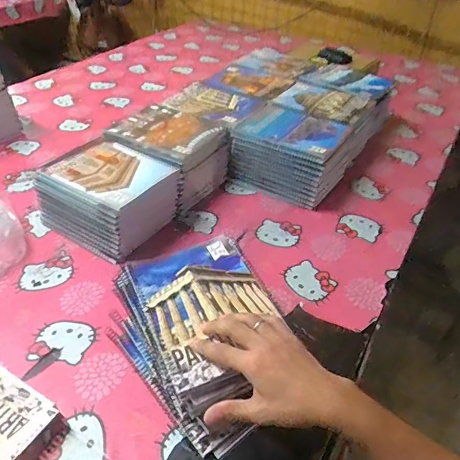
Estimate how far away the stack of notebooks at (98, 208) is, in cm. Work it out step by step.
Edge pixels: (39, 170), (167, 224)
True span ≈ 24.9 cm
Span in pixels = √((167 - 39)² + (224 - 170)²) = 139 px
Focal length ≈ 410 px
Depth = focal length · true span / span in pixels = 410 · 24.9 / 139 = 73.4 cm
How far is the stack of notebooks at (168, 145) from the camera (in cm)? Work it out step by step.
Edge pixels: (141, 110), (216, 189)
True span ≈ 22.2 cm
Span in pixels = √((216 - 141)² + (189 - 110)²) = 109 px
Depth = focal length · true span / span in pixels = 410 · 22.2 / 109 = 83.5 cm
